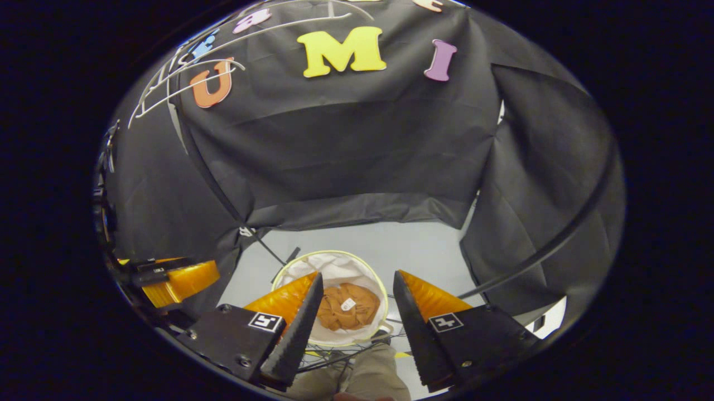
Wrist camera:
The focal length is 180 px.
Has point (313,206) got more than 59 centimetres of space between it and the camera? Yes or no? yes
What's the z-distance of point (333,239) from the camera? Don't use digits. one hundred thirty centimetres
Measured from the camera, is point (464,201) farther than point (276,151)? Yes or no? yes
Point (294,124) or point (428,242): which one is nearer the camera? point (294,124)
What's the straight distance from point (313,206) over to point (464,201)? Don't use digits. one hundred seven centimetres
